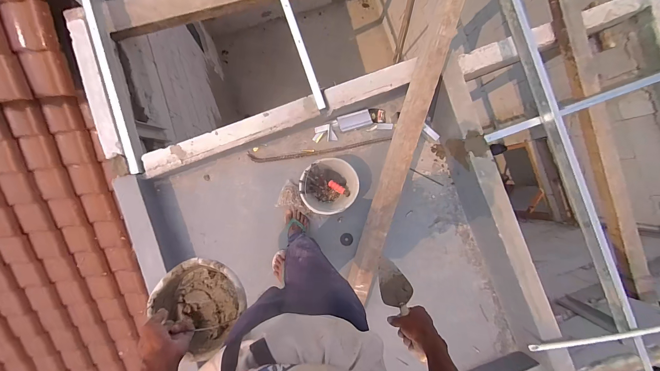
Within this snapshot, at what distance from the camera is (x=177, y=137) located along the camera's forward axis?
1696mm

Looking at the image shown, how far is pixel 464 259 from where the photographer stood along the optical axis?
4.517 feet

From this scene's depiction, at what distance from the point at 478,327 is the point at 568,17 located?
5.632 ft

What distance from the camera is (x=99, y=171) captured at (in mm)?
2132

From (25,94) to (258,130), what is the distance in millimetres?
1592

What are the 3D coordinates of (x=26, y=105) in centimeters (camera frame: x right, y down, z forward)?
(-202.6, -53.4, 188.2)

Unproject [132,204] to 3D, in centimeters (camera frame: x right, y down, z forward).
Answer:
(-80.0, 7.8, 114.1)

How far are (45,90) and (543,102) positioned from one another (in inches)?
105.31

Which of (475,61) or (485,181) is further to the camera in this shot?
(475,61)

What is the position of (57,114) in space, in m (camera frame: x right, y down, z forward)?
(-1.926, -0.504, 1.998)

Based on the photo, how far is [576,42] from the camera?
1.499 m

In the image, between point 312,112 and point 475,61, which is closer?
point 312,112

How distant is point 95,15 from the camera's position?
1.145 metres

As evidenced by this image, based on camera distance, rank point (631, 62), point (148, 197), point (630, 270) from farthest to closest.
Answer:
point (631, 62)
point (630, 270)
point (148, 197)

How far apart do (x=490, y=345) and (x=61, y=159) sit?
3015 mm

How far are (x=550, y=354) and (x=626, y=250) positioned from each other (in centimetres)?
76.6

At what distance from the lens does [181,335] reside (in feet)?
1.946

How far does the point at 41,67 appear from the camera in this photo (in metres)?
1.631

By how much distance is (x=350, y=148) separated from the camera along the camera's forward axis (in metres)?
1.374

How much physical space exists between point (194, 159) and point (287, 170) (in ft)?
1.301

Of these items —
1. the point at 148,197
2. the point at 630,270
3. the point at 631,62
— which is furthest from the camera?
the point at 631,62

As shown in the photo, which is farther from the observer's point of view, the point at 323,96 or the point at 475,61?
the point at 475,61

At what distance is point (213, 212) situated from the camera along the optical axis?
50.62 inches
